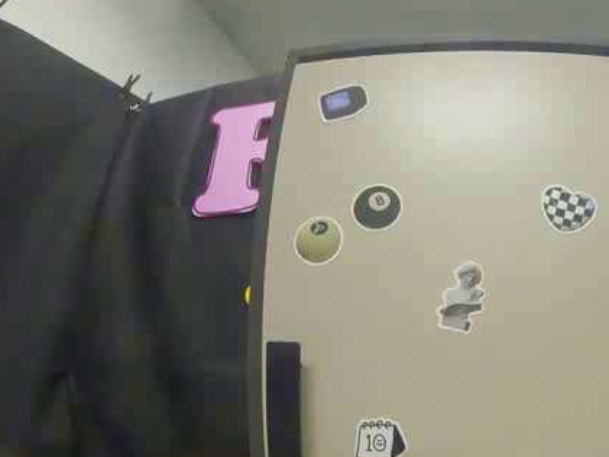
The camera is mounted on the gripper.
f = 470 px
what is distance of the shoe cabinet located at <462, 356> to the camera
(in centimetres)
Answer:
35.6 cm.
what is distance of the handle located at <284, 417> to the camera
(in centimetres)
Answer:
38.8 cm.
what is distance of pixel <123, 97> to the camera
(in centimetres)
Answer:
138.1 cm.
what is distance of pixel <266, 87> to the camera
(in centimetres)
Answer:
116.8 cm.
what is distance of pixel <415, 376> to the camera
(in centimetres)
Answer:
36.5 cm.
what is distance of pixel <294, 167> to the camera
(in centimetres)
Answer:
47.4 cm.
